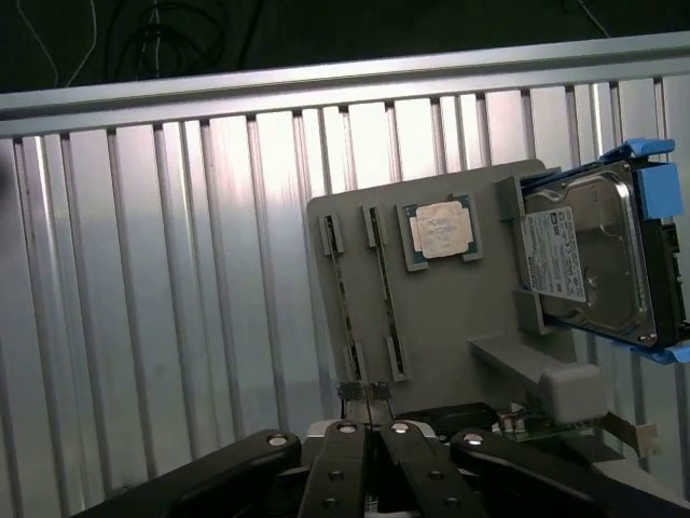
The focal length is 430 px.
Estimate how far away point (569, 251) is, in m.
0.28
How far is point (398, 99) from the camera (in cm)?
36.7
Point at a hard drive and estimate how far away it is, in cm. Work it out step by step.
Location: (599, 263)
Edge pixels: (587, 168), (608, 336)
Apparent size = sqrt((608 - 587)^2 + (336 - 168)^2) = 169 px
Physical size: about 10.2 cm
Depth = focal length * physical size / apparent size = 430 * 10.2 / 169 = 26.0 cm
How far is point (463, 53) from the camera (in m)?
0.37
